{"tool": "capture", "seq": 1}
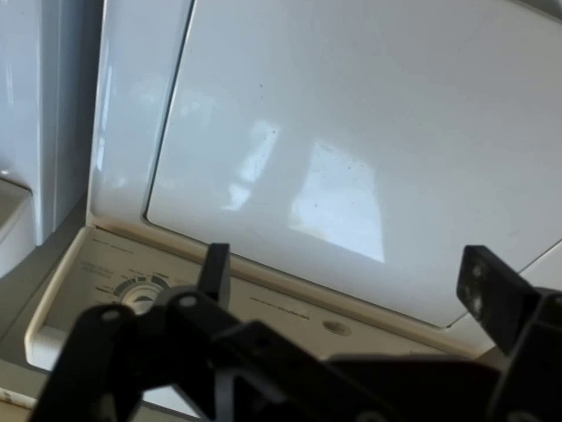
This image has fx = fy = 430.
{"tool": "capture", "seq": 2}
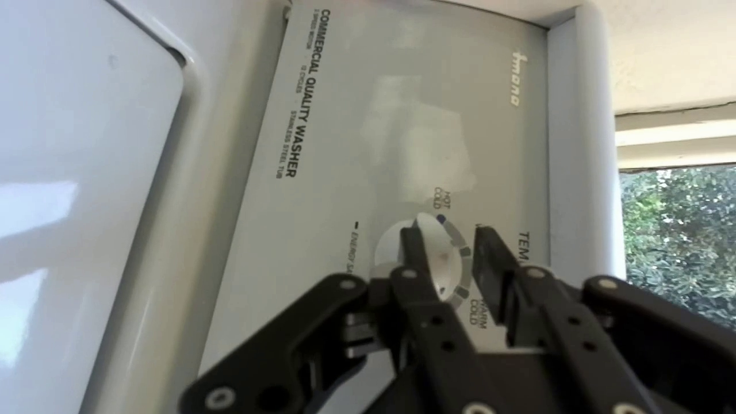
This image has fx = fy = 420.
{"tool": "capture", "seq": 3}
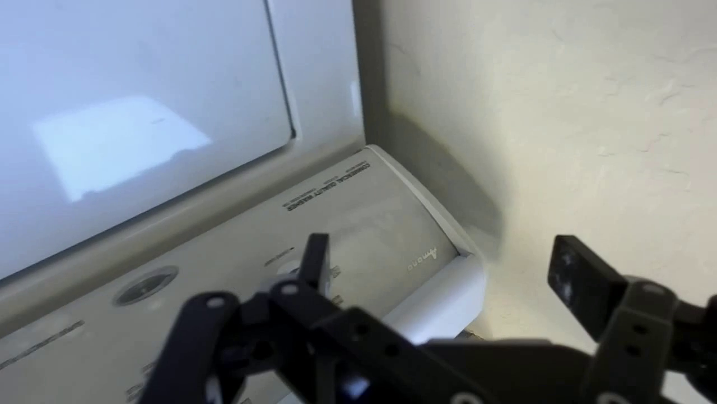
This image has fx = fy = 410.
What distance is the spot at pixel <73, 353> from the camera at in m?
0.282 m.
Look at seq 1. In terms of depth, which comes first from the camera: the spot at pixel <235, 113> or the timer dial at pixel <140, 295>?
The spot at pixel <235, 113>.
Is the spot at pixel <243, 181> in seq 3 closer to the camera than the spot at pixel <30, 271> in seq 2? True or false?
False.
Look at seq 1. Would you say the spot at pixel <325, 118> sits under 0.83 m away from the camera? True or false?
True.
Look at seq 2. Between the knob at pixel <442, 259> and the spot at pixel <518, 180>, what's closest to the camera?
The knob at pixel <442, 259>.
